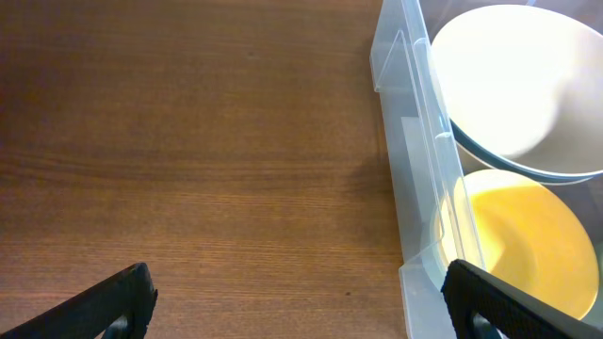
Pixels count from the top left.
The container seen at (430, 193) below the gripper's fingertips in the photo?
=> No.
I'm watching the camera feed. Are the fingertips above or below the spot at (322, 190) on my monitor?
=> Below.
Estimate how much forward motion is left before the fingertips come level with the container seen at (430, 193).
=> ~11.2 centimeters.
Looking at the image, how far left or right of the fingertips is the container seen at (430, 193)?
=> 8.9 centimeters right.
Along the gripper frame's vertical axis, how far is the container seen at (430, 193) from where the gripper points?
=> 3.5 centimeters down.
